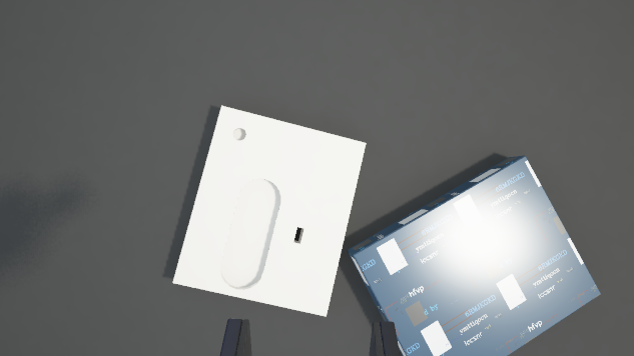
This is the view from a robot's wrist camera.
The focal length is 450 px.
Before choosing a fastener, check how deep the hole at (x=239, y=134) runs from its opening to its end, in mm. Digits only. 7
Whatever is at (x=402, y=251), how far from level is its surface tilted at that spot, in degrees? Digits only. 0
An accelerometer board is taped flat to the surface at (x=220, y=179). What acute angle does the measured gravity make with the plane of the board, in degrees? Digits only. 90
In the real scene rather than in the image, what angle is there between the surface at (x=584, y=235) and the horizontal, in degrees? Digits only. 0
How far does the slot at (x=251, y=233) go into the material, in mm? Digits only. 7
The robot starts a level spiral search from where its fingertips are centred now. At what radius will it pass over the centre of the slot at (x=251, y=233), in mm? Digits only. 21
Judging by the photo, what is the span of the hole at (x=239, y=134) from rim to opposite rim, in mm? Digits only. 11
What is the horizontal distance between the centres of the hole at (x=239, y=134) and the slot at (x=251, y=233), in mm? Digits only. 81
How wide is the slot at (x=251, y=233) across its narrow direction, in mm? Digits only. 35
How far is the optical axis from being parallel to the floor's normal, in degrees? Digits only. 7
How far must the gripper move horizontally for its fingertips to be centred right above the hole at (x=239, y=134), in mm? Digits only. 89
